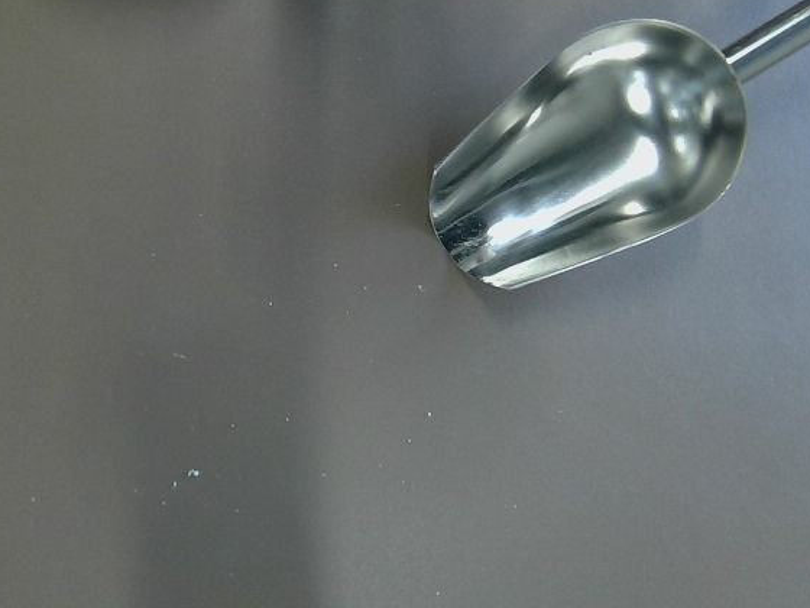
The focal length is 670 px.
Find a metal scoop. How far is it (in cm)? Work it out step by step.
Pixel: (589, 152)
Edge pixels: (589, 34), (705, 209)
Size in pixels = √((705 − 589)² + (209 − 34)²) = 210 px
Actual size ≈ 9.6 cm
Distance = focal length × actual size ÷ size in pixels = 670 × 9.6 ÷ 210 = 30.6 cm
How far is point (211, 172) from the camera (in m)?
0.336
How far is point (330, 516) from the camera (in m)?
0.327
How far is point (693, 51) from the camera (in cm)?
30.4
